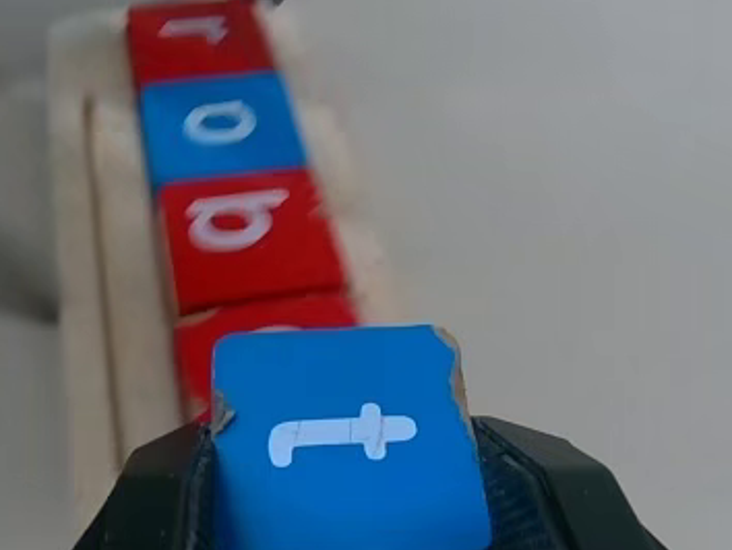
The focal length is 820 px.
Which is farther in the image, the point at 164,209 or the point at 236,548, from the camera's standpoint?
the point at 164,209

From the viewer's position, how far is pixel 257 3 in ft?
0.66

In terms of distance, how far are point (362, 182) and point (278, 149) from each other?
0.067ft

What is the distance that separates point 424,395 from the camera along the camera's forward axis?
3.76 inches

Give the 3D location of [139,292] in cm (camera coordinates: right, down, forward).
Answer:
(-4.1, 0.3, 14.4)

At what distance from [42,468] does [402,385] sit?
2.54 inches

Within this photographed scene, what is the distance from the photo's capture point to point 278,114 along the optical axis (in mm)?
173

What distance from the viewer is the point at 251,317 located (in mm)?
136

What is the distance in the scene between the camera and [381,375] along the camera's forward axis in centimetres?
9.7

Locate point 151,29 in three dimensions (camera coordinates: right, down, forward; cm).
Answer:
(-5.0, -5.6, 19.1)

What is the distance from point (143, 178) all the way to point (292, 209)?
3.3 centimetres

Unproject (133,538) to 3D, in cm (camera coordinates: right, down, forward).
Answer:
(-2.0, 2.3, 6.7)

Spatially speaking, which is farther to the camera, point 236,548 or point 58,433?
point 58,433

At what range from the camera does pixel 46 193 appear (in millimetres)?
165

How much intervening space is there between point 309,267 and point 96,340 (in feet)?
0.13

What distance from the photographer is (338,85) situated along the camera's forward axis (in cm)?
19.7

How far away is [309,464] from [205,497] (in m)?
0.01

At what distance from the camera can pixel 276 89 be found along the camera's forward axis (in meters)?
0.18

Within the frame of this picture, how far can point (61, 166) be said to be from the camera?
0.17m

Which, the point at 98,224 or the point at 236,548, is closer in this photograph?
the point at 236,548

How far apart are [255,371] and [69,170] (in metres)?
0.09
